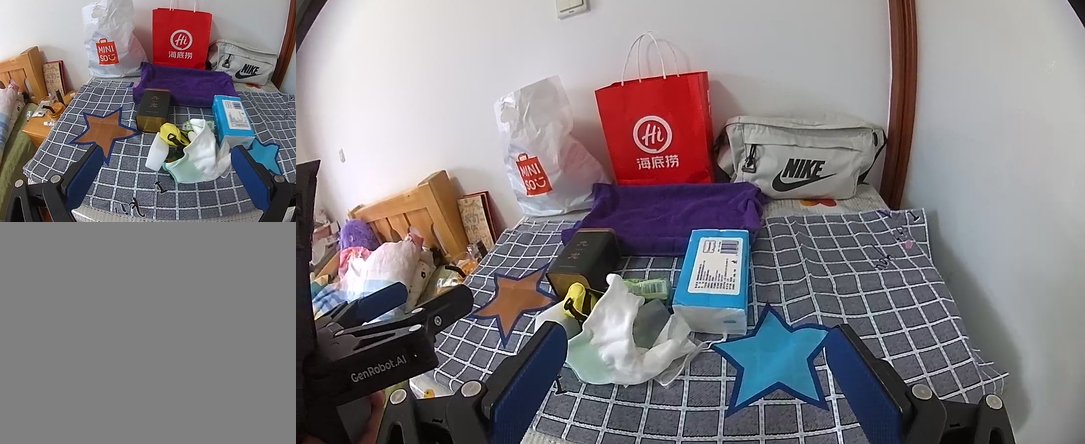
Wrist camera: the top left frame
[INFO] breadth of the dark tin at (x=154, y=109): 8 centimeters.
[INFO] the dark tin at (x=154, y=109) depth estimate: 38 centimeters.
[INFO] depth reading for the blue tissue pack at (x=232, y=119): 37 centimeters.
[INFO] real distance the folded purple towel at (x=185, y=86) to the white cloth at (x=204, y=146): 32 centimeters.
